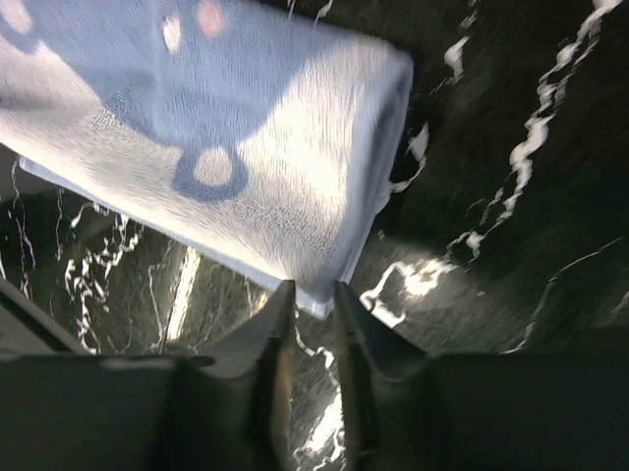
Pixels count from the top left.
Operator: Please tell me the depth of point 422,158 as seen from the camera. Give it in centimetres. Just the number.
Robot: 15.7
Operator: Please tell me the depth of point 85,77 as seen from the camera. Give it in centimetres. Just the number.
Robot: 19.9
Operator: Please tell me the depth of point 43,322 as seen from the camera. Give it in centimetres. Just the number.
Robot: 35.7
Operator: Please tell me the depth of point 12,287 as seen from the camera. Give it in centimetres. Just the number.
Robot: 36.2
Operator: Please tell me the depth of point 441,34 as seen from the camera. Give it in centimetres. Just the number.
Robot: 13.9
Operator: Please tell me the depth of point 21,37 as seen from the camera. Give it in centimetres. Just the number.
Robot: 20.9
